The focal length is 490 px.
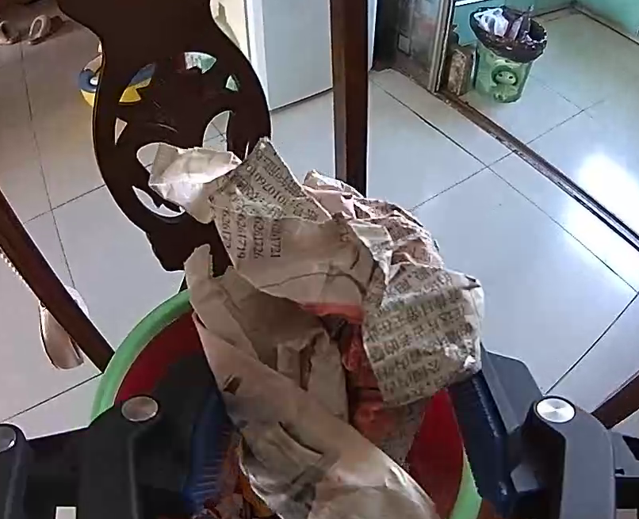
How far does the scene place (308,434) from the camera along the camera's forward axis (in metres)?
0.088

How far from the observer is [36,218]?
4.250ft

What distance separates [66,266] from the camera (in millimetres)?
1193

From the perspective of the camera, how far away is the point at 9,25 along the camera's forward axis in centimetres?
205.2

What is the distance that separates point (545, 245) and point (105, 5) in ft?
3.965

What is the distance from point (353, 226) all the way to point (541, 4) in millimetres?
2548

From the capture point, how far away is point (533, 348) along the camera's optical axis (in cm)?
104.0

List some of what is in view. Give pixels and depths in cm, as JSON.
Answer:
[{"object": "crumpled newspaper wad", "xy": [336, 299], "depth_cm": 9.3}]

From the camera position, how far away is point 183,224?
0.455m

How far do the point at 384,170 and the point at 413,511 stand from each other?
1356 mm

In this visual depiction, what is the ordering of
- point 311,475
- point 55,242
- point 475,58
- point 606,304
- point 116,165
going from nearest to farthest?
point 311,475 < point 116,165 < point 606,304 < point 55,242 < point 475,58

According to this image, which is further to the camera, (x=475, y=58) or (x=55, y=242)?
(x=475, y=58)

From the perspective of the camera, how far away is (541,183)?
1.358 meters

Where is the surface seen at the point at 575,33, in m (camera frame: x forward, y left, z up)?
(2.008, -1.284, 1.104)

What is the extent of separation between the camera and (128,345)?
315mm

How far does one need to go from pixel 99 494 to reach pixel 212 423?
0.097 feet

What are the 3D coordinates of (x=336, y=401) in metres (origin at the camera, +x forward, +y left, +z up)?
(0.090, -0.003, -0.027)

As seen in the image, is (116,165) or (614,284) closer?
(116,165)
